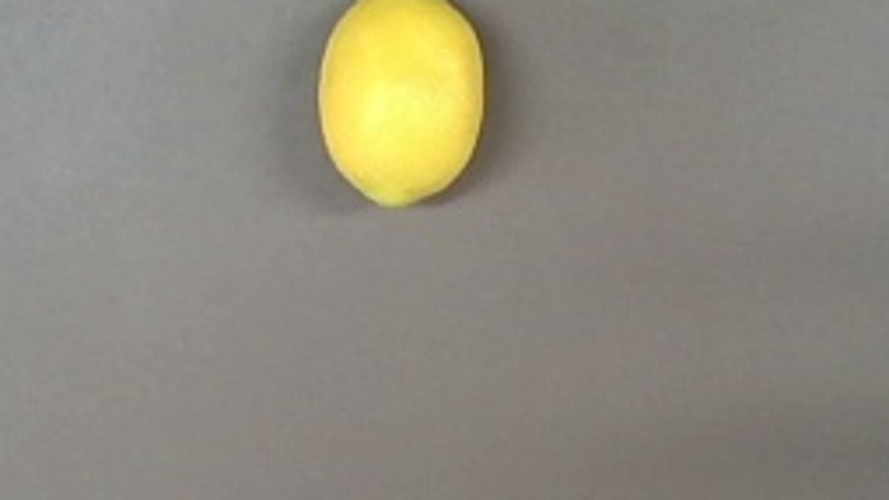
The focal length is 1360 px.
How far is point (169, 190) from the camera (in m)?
0.575
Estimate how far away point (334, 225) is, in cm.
57.8
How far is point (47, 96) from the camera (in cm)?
56.8
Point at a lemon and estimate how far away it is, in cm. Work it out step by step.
Pixel: (400, 78)
Edge pixels: (320, 89), (481, 89)
Apparent size = 481 - 320 = 161 px
Real size ≈ 6.3 cm
Distance from the camera = focal length × real size / apparent size = 1360 × 6.3 / 161 = 53.2 cm
